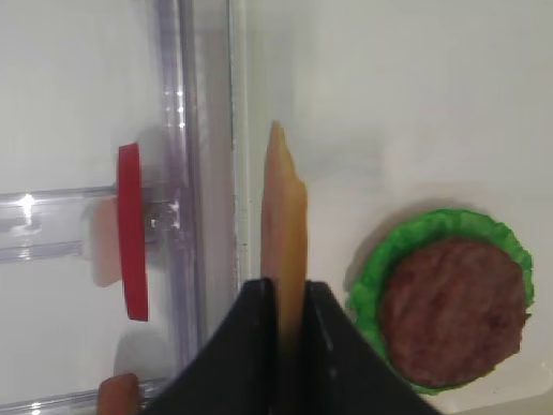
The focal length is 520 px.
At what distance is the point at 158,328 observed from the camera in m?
0.302

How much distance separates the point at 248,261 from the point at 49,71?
143 mm

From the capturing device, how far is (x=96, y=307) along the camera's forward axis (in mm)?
290

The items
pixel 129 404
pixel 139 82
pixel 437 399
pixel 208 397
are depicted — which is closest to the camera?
pixel 208 397

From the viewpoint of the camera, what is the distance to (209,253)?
11.67 inches

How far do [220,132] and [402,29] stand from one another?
4.68 inches

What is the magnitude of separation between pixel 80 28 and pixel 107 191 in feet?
0.269

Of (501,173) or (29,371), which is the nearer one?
(29,371)

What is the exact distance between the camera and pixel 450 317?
0.299 meters

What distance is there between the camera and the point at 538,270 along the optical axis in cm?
35.9

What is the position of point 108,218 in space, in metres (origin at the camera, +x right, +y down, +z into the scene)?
(-0.075, 0.005, 0.237)

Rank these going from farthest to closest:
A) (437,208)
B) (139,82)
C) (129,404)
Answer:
1. (437,208)
2. (139,82)
3. (129,404)

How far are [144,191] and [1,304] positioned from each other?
9.2 centimetres

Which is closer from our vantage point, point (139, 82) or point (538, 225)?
point (139, 82)

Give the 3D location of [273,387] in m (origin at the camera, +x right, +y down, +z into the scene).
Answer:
(0.000, 0.034, 0.103)

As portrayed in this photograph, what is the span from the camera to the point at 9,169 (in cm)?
26.3

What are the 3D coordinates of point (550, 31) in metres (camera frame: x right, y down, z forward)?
(0.165, -0.106, 0.313)

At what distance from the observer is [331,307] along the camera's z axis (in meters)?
0.103

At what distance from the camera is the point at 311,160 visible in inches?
11.82

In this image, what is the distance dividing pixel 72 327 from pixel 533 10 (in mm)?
319

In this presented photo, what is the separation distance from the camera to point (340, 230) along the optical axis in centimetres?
31.5

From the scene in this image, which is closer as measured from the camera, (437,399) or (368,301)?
(368,301)

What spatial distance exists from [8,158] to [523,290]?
0.937 ft
